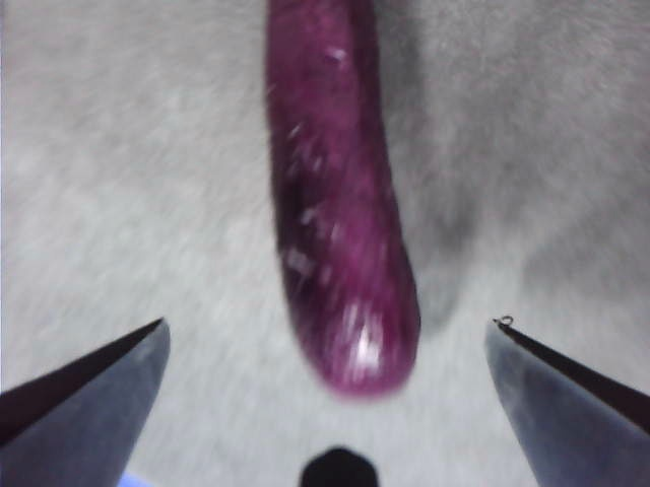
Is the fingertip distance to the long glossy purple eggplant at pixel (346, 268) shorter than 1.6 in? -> Yes.
